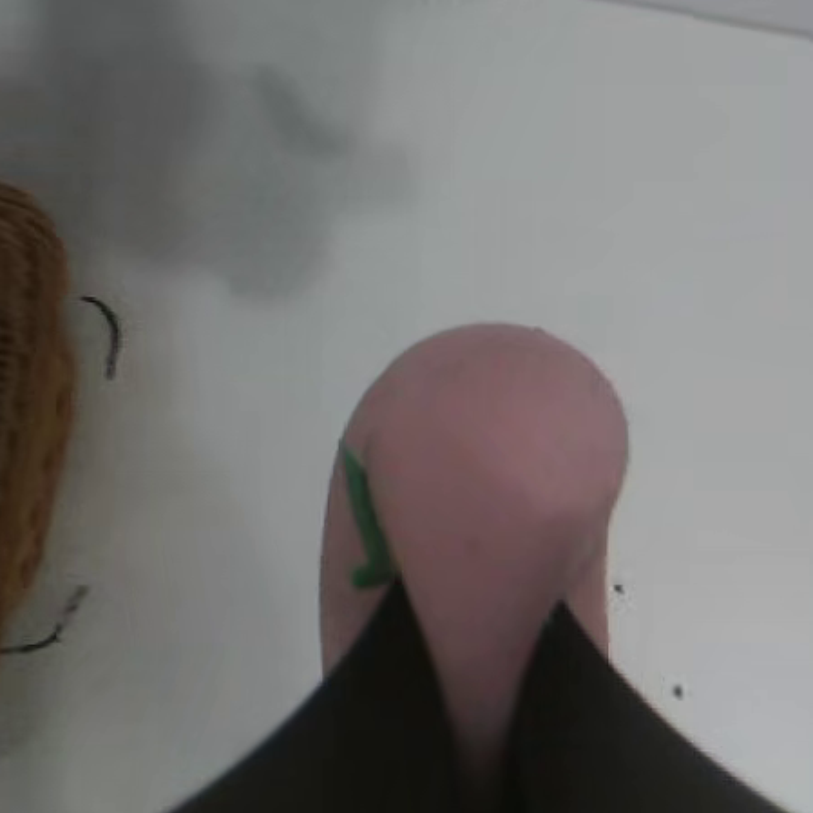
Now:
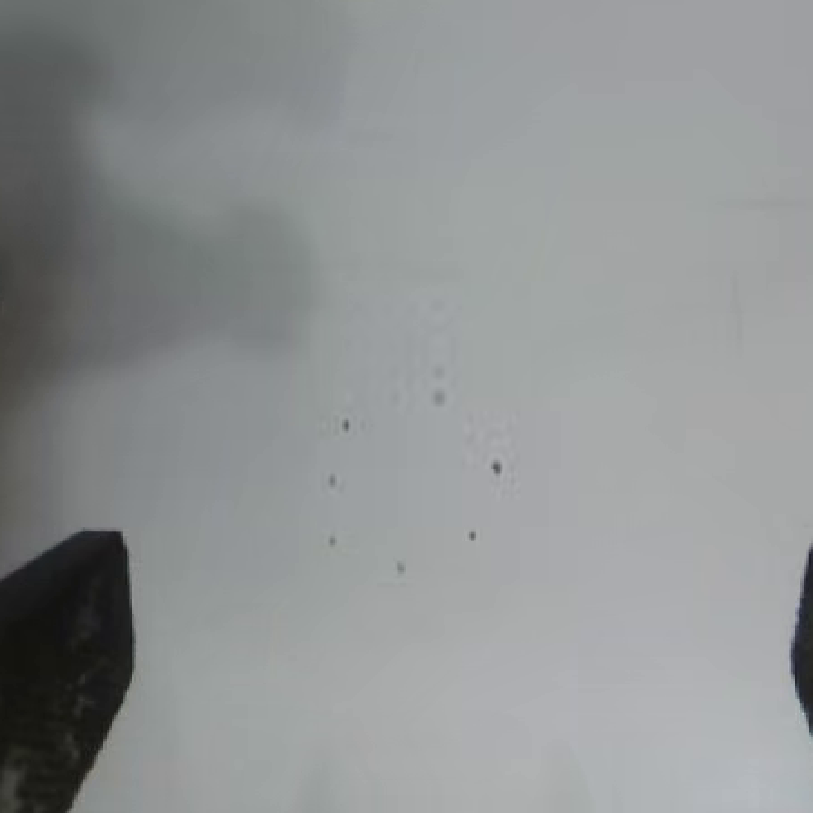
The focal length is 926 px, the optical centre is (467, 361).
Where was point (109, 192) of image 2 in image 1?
[260, 260]
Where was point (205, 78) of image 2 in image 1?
[389, 135]
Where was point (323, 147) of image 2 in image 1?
[519, 239]
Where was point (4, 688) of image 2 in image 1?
on the gripper
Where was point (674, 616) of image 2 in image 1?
out of view
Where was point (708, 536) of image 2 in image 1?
out of view
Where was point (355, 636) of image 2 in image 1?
out of view
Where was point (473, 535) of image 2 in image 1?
hidden
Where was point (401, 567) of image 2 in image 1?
hidden
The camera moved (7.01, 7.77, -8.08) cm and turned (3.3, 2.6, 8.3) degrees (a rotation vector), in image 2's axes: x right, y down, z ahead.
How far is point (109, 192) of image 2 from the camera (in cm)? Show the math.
Match in image 1: (260, 260)
Lens distortion: small
Without the rotation = (260, 260) rotated by (-3.3, -2.6, -8.3) degrees = (208, 347)
Disparity in y = 347 - 192 = 155 px
Pixels from centre = 347 - 361 = -14 px
Depth = (focal length × move down - pixels from centre × move ahead) / disparity = (926 × 7.77 - (-14) × (-8.08)) / 155 = (7195.02 - 113.12) / 155 = 7081.9 / 155 = 45.7 cm
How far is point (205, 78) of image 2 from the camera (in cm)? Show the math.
Match in image 1: (389, 135)
Lens distortion: small
Without the rotation = (389, 135) rotated by (-3.3, -2.6, -8.3) degrees = (320, 206)
Disparity in y = 206 - 78 = 128 px
Pixels from centre = 206 - 361 = -155 px
Depth = (focal length × move down - pixels from centre × move ahead) / disparity = (926 × 7.77 - (-155) × (-8.08)) / 128 = (7195.02 - 1252.4) / 128 = 5942.62 / 128 = 46.4 cm
